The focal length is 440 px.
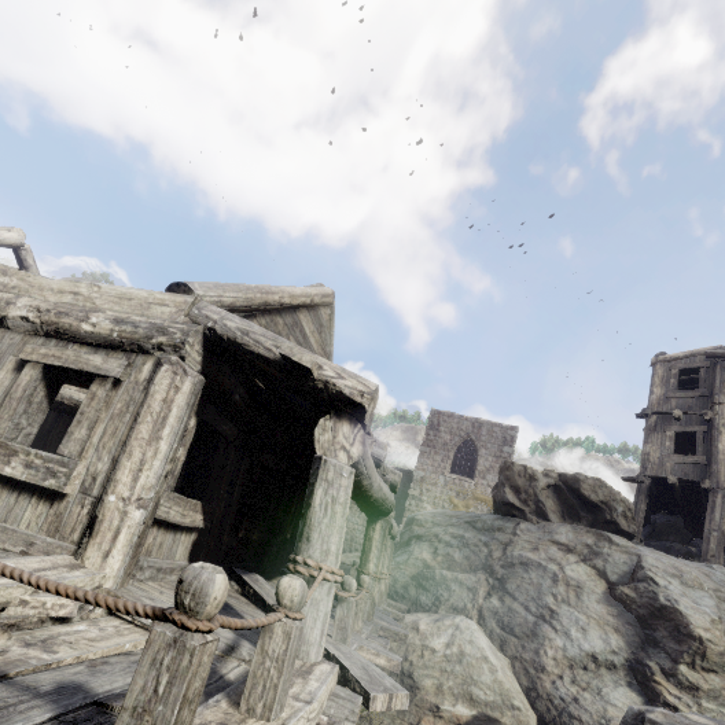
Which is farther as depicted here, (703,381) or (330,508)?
(703,381)

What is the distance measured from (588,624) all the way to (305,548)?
33.3ft

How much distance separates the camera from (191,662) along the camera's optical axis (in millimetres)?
1483

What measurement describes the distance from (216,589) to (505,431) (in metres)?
30.2

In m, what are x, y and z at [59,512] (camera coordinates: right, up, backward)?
(-2.95, -1.48, -4.20)

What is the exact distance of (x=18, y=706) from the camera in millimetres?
2011

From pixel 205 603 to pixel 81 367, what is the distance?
4154 millimetres

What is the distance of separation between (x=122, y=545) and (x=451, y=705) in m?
8.77

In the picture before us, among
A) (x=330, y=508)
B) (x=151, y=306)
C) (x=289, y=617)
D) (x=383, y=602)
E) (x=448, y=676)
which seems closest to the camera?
(x=289, y=617)

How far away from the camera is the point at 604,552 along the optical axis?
1182 cm

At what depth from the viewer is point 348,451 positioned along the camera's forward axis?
438 centimetres

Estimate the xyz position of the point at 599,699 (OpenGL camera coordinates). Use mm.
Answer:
(5041, -7206, -9049)

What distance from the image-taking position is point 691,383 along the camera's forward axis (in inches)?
784

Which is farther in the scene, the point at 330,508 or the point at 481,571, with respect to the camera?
the point at 481,571

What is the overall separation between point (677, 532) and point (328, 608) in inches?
756

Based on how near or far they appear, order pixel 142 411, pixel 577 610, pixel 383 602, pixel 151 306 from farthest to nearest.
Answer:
pixel 383 602, pixel 577 610, pixel 151 306, pixel 142 411

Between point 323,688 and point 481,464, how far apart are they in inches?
1090

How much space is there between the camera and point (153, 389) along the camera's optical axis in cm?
457

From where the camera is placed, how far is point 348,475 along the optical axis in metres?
4.16

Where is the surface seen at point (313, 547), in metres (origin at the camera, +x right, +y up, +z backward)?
(-0.43, -1.64, -3.80)

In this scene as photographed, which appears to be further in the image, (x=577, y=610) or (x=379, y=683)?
(x=577, y=610)

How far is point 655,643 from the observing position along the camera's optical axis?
957cm

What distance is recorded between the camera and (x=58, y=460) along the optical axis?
4325 millimetres
